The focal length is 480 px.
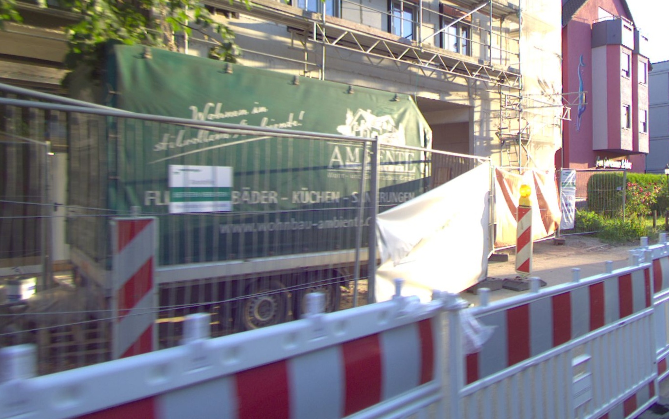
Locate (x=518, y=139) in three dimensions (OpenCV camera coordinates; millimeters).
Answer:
(5985, -2164, 15215)

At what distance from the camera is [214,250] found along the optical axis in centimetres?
456

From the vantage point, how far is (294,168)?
176 inches

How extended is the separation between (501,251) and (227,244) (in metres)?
8.42

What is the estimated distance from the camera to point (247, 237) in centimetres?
469

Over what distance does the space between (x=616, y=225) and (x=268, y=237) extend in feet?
41.6

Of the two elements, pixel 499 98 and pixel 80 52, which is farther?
pixel 499 98

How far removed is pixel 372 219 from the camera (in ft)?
15.7

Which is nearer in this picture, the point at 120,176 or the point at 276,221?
the point at 120,176

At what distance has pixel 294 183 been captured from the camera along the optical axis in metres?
4.74

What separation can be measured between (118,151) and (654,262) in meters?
10.3

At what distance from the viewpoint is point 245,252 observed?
4740 mm

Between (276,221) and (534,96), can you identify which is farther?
(534,96)

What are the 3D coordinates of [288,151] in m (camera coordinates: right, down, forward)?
(-0.46, -0.56, 4.85)

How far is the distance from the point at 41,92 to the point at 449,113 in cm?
1467

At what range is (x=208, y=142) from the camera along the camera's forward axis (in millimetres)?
4410

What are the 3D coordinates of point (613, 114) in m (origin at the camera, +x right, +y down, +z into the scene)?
(15.17, -4.95, 25.08)

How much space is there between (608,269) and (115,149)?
336 inches

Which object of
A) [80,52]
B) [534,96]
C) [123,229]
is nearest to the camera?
[123,229]

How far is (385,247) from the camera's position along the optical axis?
4654 mm

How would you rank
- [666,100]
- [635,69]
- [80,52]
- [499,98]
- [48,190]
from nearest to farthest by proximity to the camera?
[80,52] → [48,190] → [499,98] → [635,69] → [666,100]

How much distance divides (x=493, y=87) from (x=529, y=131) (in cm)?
201

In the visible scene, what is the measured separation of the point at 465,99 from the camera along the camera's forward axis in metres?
15.3
